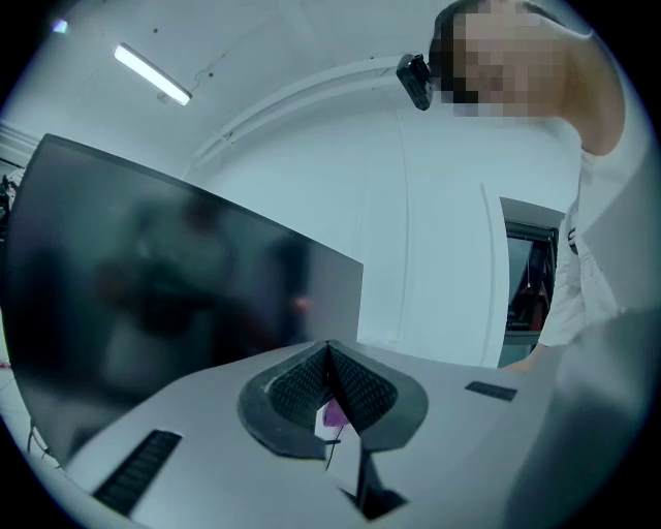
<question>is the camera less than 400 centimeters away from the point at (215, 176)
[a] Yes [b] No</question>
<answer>a</answer>
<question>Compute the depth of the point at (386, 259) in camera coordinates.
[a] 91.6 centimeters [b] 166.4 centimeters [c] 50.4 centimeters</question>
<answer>a</answer>
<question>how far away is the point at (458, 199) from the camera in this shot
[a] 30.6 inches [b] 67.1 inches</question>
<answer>a</answer>
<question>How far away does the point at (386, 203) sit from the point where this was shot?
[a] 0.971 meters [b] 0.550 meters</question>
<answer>a</answer>
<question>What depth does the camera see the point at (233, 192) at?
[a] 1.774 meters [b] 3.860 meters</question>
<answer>a</answer>
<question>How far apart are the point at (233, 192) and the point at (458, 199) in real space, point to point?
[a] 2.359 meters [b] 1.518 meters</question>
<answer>a</answer>
